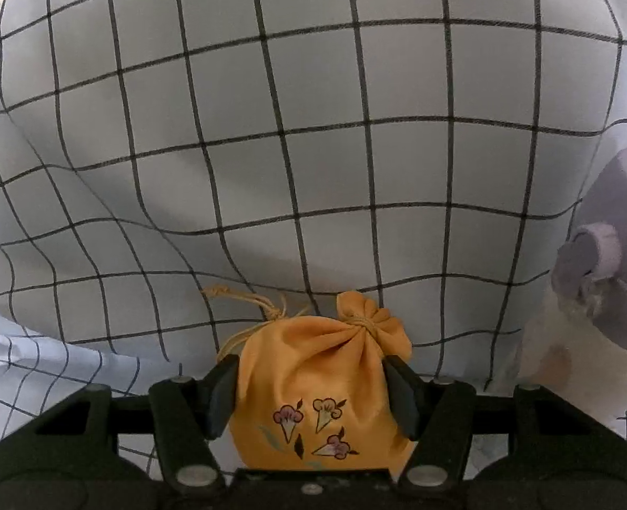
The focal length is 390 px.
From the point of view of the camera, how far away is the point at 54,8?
0.337 ft

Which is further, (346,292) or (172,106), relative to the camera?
(346,292)

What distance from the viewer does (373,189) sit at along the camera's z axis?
0.442 ft

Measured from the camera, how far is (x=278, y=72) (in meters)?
0.115

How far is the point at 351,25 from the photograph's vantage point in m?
0.104

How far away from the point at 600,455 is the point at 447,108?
10.6 cm

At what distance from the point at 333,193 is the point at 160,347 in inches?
5.11

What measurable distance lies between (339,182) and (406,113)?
0.109 ft

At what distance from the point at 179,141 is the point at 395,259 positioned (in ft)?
0.299

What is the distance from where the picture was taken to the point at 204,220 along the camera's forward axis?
0.478 feet

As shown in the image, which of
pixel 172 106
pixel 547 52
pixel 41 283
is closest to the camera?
pixel 547 52

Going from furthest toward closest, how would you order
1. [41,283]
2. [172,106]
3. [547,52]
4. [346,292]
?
1. [41,283]
2. [346,292]
3. [172,106]
4. [547,52]

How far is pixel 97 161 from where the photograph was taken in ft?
0.437

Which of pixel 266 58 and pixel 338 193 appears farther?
pixel 338 193

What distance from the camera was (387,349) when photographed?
0.423 ft

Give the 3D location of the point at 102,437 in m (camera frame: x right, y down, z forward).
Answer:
(-0.040, 0.034, 0.061)

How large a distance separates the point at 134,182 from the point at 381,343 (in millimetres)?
108

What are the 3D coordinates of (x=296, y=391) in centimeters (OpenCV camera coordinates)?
(-0.5, 4.0, 11.2)

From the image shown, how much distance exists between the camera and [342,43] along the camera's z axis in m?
0.108

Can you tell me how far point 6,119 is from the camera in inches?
4.76

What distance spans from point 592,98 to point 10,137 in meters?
0.221

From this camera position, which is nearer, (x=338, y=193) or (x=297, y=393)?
(x=297, y=393)

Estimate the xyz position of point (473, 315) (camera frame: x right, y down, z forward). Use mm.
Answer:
(70, 26, 162)
